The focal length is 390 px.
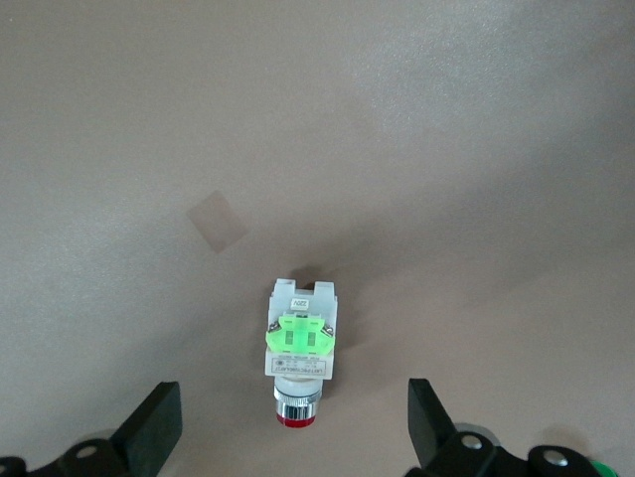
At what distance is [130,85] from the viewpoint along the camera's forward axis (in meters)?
0.212

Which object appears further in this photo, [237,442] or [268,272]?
[237,442]

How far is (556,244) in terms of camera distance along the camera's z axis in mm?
231

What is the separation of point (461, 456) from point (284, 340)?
115 millimetres

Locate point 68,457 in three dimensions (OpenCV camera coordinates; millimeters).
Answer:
(-66, 58, 101)

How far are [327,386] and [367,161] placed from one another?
145mm

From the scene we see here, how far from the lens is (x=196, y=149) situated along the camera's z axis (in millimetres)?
219

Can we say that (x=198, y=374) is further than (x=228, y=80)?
Yes

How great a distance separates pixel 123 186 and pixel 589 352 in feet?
1.009

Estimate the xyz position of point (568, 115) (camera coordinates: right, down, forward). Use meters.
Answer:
(0.142, -0.069, 0.215)

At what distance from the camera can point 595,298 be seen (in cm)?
23.8

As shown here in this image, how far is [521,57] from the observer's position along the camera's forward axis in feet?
0.686

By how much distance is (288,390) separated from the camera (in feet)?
0.670

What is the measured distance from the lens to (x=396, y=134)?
0.217m

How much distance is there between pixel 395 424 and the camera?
0.255 metres

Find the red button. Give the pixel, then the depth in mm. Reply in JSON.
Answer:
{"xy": [299, 348], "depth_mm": 199}

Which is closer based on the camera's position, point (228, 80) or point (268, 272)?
point (228, 80)

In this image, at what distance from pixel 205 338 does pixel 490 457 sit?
185 millimetres
